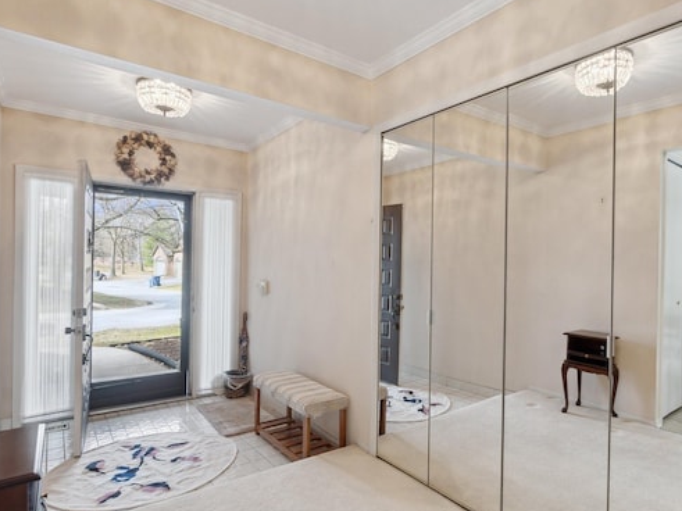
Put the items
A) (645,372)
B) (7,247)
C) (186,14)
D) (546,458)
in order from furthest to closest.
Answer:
(7,247) → (186,14) → (546,458) → (645,372)

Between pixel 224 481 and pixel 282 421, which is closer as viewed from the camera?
pixel 224 481

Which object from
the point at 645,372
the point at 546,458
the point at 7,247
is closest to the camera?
the point at 645,372

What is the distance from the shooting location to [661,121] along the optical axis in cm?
160

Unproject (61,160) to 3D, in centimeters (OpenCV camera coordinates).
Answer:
(-260, -89, 410)

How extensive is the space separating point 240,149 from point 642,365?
4542mm

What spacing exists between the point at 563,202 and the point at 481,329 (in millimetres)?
863

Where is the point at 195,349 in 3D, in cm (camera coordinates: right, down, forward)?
(-163, 106, 479)

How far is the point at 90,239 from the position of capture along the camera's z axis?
12.4ft

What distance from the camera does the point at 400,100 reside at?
288 centimetres

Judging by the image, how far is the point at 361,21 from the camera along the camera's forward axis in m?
2.51

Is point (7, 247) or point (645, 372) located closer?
point (645, 372)

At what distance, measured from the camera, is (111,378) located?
4.53 metres

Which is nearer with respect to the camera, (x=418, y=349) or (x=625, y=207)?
(x=625, y=207)

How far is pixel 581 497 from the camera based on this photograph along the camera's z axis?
183cm

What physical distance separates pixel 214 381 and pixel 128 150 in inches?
105

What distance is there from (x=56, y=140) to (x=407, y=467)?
4.19 meters

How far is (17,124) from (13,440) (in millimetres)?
3473

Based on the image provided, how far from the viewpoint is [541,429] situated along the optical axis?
2.05 meters

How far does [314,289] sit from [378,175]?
1262 millimetres

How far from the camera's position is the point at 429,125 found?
2686 mm

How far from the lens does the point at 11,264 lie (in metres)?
3.86

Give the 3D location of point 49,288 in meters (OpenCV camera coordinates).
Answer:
(-2.69, 0.31, 4.05)
